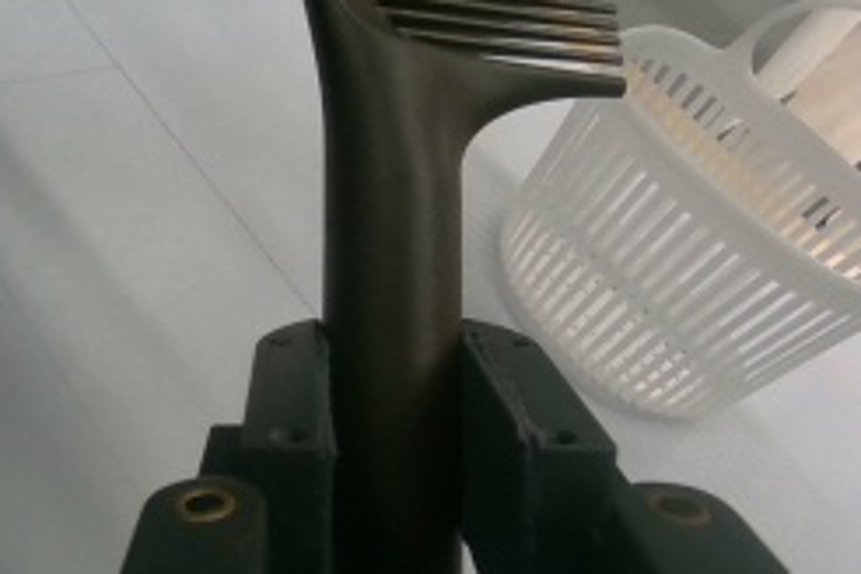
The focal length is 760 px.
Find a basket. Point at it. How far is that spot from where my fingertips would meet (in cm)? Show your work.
Where the fingertips would meet: at (381, 393), depth ≈ 11.2 cm
Basket: at (712, 250), depth ≈ 24.5 cm
Ahead = object depth - fingertip depth = 24.5 - 11.2 = 13.3 cm
Right of the fingertips ≈ 11.8 cm
Down from the fingertips ≈ -3.9 cm
Distance = √(ahead² + right² + down²) = √(13.3² + 11.8² + (-3.9)²) = 18.2 cm
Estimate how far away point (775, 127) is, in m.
0.30
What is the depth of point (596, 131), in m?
0.27
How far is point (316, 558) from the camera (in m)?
0.07
